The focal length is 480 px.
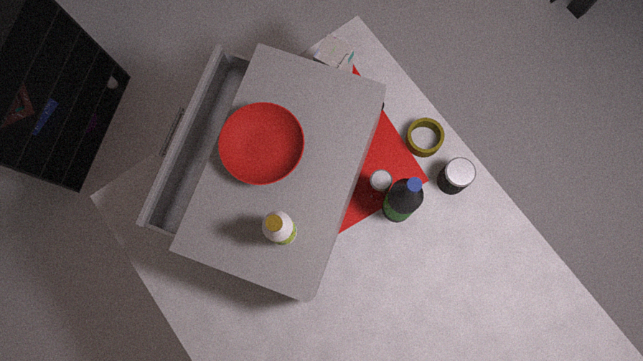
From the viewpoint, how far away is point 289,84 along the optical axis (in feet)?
3.483

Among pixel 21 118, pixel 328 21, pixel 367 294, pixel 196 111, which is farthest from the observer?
pixel 328 21

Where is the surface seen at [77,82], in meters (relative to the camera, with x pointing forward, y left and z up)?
(1.998, 1.024, 0.414)

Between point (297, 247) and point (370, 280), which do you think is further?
point (370, 280)

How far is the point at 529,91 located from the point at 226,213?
178.8 centimetres

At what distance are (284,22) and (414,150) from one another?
1.407 meters

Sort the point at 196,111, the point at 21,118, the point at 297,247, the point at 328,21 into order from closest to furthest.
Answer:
1. the point at 297,247
2. the point at 196,111
3. the point at 21,118
4. the point at 328,21

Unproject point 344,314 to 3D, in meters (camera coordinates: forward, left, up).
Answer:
(1.184, -0.058, -0.332)

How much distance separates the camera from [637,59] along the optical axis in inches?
89.24

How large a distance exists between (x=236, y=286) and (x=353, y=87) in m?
0.575

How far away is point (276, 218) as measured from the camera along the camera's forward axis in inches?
33.30

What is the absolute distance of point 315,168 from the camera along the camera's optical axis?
1.018m

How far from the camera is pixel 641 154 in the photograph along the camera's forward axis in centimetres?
216.8

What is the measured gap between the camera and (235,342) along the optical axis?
1178 millimetres

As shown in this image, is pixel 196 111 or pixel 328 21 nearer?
pixel 196 111

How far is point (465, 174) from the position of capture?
1138 millimetres

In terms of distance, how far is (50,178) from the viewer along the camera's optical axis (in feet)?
6.789

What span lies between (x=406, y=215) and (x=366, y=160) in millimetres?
219

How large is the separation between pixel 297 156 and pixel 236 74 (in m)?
0.333

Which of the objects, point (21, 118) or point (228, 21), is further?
point (228, 21)

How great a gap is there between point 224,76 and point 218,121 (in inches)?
4.49

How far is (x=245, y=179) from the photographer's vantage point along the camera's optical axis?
98.1cm

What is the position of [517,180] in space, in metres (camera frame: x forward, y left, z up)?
(2.161, -0.887, 0.002)
